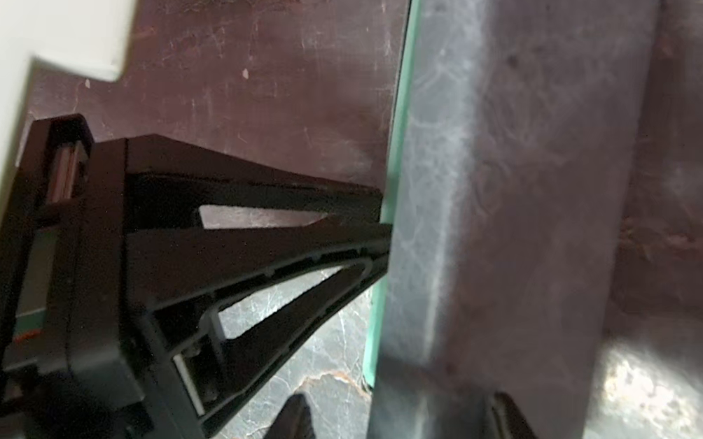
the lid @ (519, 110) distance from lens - 4 inches
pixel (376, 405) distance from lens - 4 inches
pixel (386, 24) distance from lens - 7 inches
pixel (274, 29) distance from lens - 9 inches
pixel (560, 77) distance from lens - 4 inches
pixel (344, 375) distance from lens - 8 inches
